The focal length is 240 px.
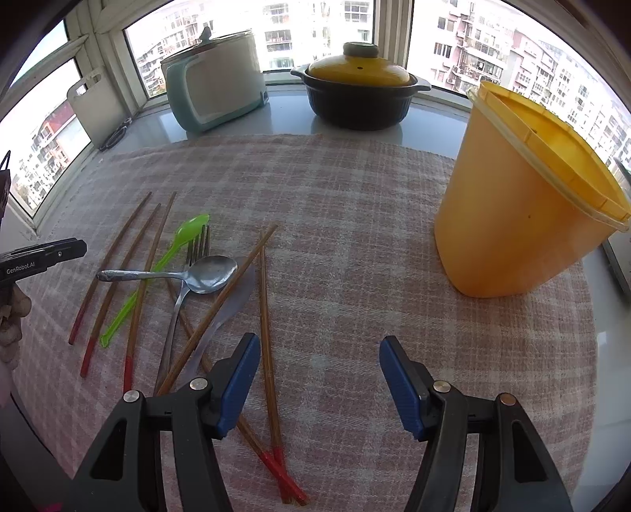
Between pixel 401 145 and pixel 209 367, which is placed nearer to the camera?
pixel 209 367

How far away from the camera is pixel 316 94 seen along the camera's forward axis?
0.258m

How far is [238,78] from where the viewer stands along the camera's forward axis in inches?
10.65

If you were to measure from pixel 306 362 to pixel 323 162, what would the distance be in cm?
21.1

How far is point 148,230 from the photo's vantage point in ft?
0.742

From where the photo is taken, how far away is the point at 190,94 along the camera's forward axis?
235 millimetres

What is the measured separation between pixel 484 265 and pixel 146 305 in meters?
0.280

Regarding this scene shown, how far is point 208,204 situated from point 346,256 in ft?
0.520

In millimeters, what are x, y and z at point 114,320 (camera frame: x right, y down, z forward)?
(-206, 47, 178)

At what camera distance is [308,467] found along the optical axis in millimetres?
126

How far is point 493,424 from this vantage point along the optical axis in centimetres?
5.2

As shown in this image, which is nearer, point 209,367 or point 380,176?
point 209,367

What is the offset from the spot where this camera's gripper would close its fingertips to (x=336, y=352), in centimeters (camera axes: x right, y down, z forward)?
(1.2, 1.9, 3.5)

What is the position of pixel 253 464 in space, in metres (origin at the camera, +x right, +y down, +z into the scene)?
(-0.045, 0.133, 0.127)

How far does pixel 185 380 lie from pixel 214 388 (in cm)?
11.5

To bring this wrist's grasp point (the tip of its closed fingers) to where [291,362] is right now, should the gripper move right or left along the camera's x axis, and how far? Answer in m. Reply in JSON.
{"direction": "left", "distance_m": 0.019}

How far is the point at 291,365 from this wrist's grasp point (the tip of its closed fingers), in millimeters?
46

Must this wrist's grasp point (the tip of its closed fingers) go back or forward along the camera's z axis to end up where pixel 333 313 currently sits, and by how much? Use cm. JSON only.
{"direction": "forward", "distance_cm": 4.8}

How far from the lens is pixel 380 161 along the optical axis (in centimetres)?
25.6

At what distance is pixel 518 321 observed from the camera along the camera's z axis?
0.531 ft

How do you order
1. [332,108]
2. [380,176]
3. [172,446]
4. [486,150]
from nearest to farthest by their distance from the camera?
[486,150]
[172,446]
[380,176]
[332,108]

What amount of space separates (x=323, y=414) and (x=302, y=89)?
53.0 cm

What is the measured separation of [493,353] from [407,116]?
36.8 cm

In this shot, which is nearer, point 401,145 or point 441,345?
point 441,345

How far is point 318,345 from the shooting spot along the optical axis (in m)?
0.167

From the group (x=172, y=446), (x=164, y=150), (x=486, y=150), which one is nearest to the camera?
(x=486, y=150)

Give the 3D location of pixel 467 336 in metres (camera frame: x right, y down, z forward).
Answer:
(0.118, 0.049, 0.161)
